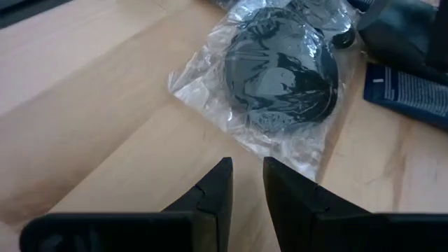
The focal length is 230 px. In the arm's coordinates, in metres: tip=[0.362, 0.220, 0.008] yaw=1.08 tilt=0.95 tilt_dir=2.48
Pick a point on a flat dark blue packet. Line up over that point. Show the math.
Flat dark blue packet: pixel (410, 88)
Going straight down, the gripper lands at: (243, 171)
Offset right in the image: about 0.131 m
Offset up in the image: about 0.073 m
Image right, in the arm's axes = (cos(yaw), sin(yaw)) = (cos(1.08), sin(1.08)) = (0.471, 0.882)
Image up, in the arm's axes = (-sin(yaw), cos(yaw)) = (-0.882, 0.471)
Move = offset right * image right + offset up * image up = 0.131 * (0.471, 0.882) + 0.073 * (-0.882, 0.471) = (-0.003, 0.150) m
New position = tip + move = (0.362, 0.220) + (-0.003, 0.150) = (0.359, 0.370) m
Distance to move = sqrt((-0.003)^2 + 0.150^2) = 0.150 m
Already lined up (within 0.02 m)? 0.150 >= 0.02, so no
